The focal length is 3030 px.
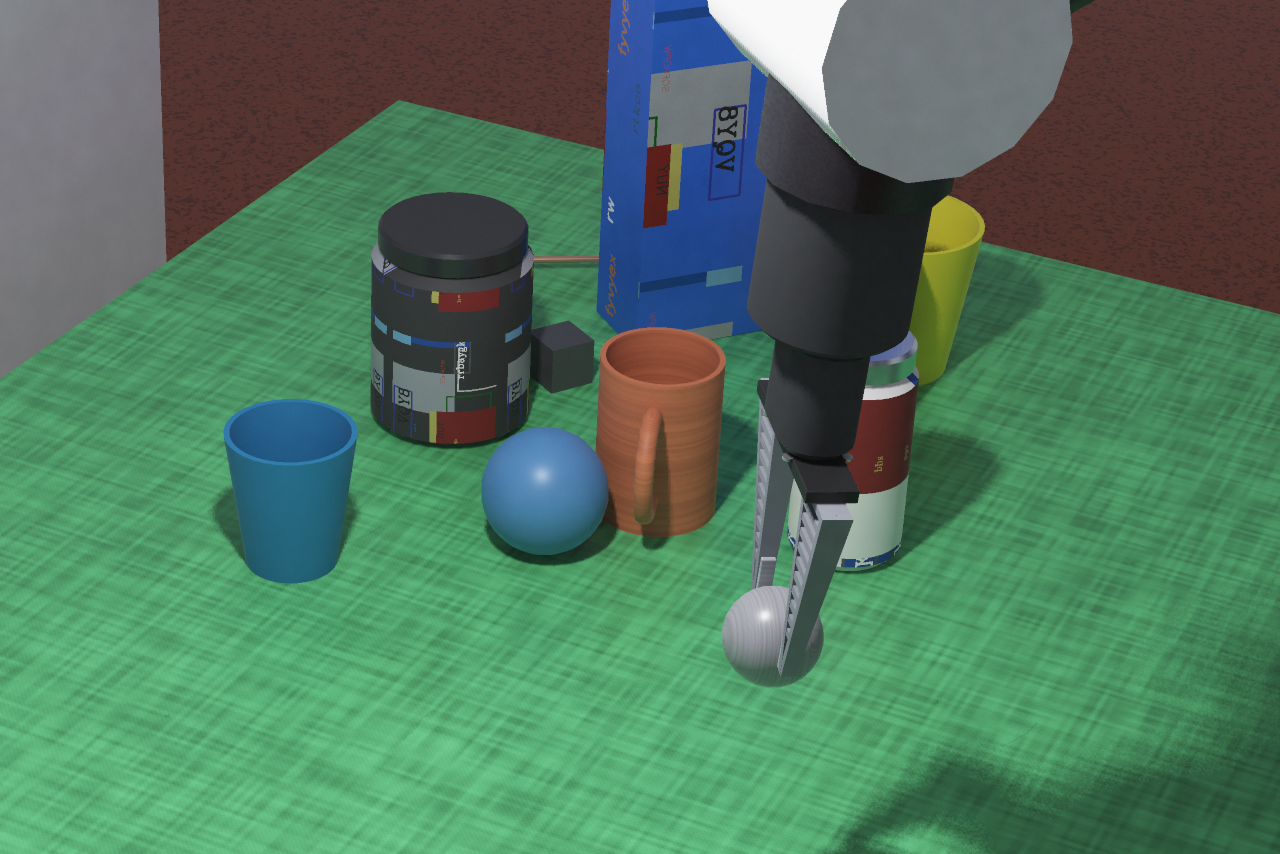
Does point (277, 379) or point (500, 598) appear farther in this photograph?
point (277, 379)

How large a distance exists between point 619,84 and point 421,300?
199 mm

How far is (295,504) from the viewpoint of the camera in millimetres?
1523

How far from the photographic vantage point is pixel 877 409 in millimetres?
1537

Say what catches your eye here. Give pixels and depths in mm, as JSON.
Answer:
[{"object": "ball", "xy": [763, 637], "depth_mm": 1253}]

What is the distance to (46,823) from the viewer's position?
4.500ft

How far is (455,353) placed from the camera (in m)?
1.646

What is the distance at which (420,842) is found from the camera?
54.05 inches

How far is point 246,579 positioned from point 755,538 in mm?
369

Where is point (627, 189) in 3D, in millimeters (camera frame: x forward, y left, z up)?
(1757, 7, 138)

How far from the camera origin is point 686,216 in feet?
5.763

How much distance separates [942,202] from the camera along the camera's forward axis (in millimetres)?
1781

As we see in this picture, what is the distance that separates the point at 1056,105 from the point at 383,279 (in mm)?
2928

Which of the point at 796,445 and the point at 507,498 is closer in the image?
the point at 796,445

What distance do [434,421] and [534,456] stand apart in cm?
12.9

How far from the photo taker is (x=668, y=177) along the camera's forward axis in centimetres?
173.8

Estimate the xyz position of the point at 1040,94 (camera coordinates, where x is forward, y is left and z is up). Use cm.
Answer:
(110.7, -14.6, 12.1)

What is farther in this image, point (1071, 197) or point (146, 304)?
point (1071, 197)
